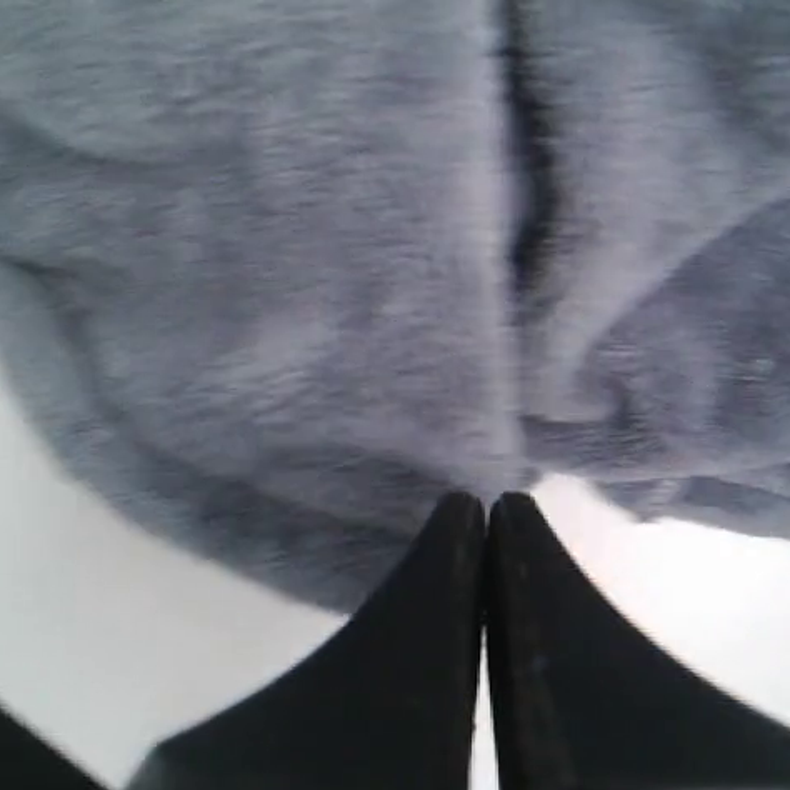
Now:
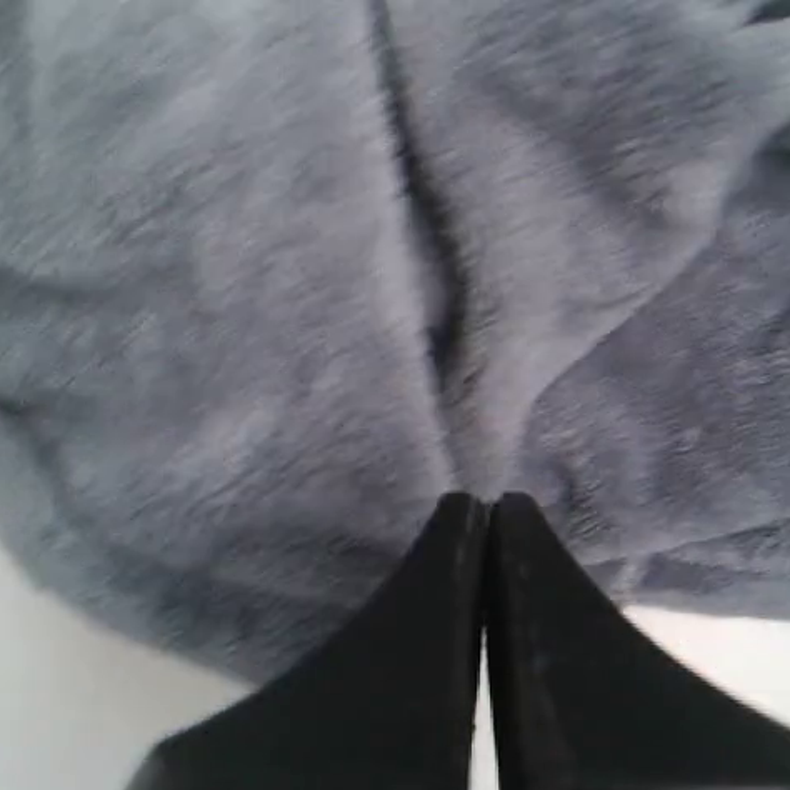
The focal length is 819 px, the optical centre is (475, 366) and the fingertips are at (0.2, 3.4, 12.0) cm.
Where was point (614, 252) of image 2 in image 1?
[725, 177]
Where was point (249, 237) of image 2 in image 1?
[322, 134]
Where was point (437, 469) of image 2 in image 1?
[502, 402]
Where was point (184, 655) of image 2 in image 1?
[222, 567]
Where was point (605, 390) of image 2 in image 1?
[679, 311]
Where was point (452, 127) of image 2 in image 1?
[571, 23]
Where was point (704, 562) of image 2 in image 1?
[746, 483]
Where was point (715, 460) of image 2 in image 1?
[783, 394]
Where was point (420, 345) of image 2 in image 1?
[499, 273]
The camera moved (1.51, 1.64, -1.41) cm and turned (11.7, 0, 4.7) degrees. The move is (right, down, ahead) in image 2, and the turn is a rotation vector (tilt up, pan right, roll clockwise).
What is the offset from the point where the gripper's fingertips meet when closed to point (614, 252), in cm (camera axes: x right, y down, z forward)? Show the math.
Match in image 1: (725, 177)
Lens distortion: small
Without the rotation = (725, 177) rotated by (-11.7, 0, -4.7) degrees = (709, 328)
Parallax in x = 709 - 614 = 95 px
Pixels from centre = 709 - 475 = 234 px
Depth = (focal length * move right - pixels from centre * move ahead) / parallax = (819 * 1.51 - 234 * (-1.41)) / 95 = (1236.69 - (-329.94)) / 95 = 1566.63 / 95 = 16.5 cm
Right of the camera = (x - centre x) * depth / focal length = (614 - 475) * 16.5 / 819 = 2.8 cm
Down from the camera = (y - centre y) * depth / focal length = (252 - 366) * 16.5 / 819 = -2.3 cm
Offset = (right, down, depth) - fingertips = (2.8, -2.3, 16.5) - (0.2, 3.4, 12.0) = (2.6, -5.7, 4.5) cm
Would closing now pinch that exact spot? no
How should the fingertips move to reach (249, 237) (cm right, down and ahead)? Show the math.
Match in image 1: (322, 134)
Lens distortion: small
Without the rotation = (322, 134) rotated by (-11.7, 0, -4.7) degrees = (316, 320)
Parallax in y = 320 - 237 = 83 px
Pixels from centre = 320 - 366 = -46 px
Depth = (focal length * move down - pixels from centre * move ahead) / parallax = (819 * 1.64 - (-46) * (-1.41)) / 83 = (1343.16 - 64.86) / 83 = 1278.3 / 83 = 15.4 cm
Right of the camera = (x - centre x) * depth / focal length = (249 - 475) * 15.4 / 819 = -4.2 cm
Down from the camera = (y - centre y) * depth / focal length = (237 - 366) * 15.4 / 819 = -2.4 cm
Offset = (right, down, depth) - fingertips = (-4.2, -2.4, 15.4) - (0.2, 3.4, 12.0) = (-4.4, -5.8, 3.4) cm
Would closing now pinch that exact spot? no
